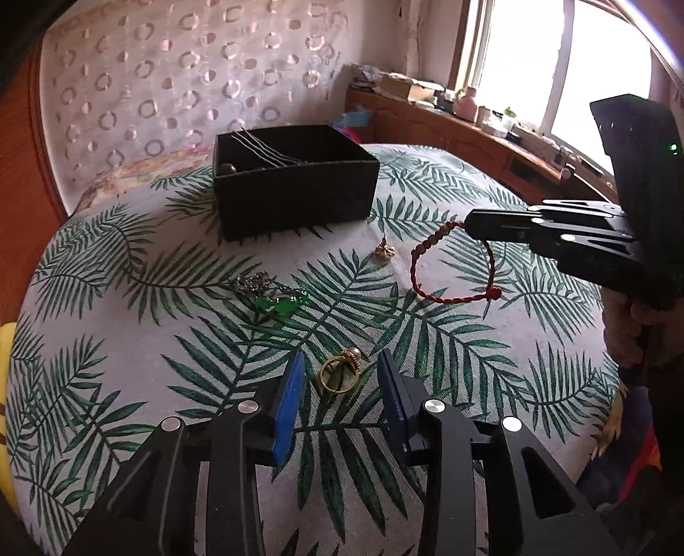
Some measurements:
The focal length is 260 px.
From the camera, how far is the spot at [171, 169]?
91.0 centimeters

So how far away from us is the spot at [293, 447] in this picture?
10.4 centimeters

Can you measure the spot at [293, 447] to the spot at [486, 113]?
175.0 centimeters

Say the depth of the spot at [340, 203].
20.5 centimeters

Give an estimate of the distance between the spot at [195, 317] and the spot at [171, 169].
116.9 centimeters

